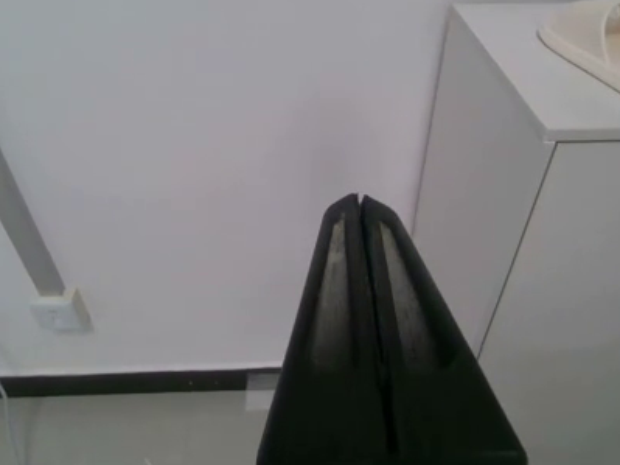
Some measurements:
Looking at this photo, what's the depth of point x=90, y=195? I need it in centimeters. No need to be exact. 64 cm.
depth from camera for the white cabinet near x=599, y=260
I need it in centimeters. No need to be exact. 37 cm.
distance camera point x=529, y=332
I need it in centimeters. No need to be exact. 43 cm.
